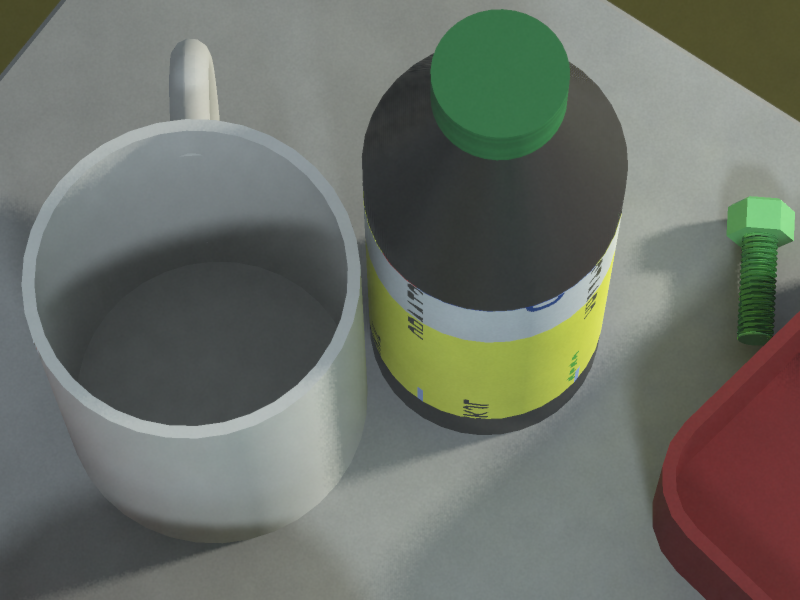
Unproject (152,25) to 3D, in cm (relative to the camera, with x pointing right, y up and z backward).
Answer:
(-6.9, 7.6, -83.8)

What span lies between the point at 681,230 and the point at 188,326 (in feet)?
0.45

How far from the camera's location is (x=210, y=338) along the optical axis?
2.636 feet

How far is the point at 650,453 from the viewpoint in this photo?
796 millimetres

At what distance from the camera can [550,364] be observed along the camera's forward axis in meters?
0.75

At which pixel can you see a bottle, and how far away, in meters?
(491, 225), 0.674 meters

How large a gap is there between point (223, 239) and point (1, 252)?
0.07 m

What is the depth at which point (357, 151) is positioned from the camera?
82.5 cm

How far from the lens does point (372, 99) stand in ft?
2.72

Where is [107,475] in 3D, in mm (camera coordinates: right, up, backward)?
(-74, -44, -760)

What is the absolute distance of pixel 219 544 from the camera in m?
0.79

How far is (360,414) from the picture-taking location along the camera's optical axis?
0.78m

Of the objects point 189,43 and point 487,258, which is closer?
point 487,258

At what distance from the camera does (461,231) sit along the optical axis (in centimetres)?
67.7

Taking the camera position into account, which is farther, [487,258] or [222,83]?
[222,83]

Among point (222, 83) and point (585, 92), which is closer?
point (585, 92)

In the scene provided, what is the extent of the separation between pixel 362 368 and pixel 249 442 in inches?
2.27

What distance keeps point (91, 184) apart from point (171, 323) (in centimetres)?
8.4
